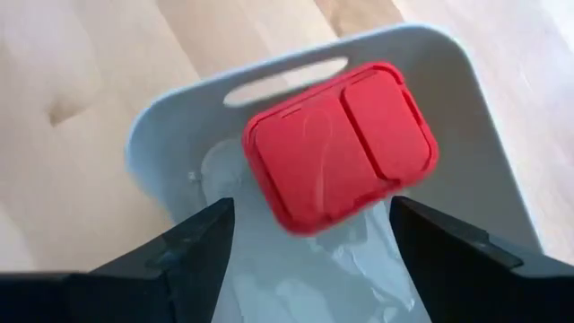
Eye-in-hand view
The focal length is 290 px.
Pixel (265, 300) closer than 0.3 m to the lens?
yes
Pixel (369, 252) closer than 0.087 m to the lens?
no
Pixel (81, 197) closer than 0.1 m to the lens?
no
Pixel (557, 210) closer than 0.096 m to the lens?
no
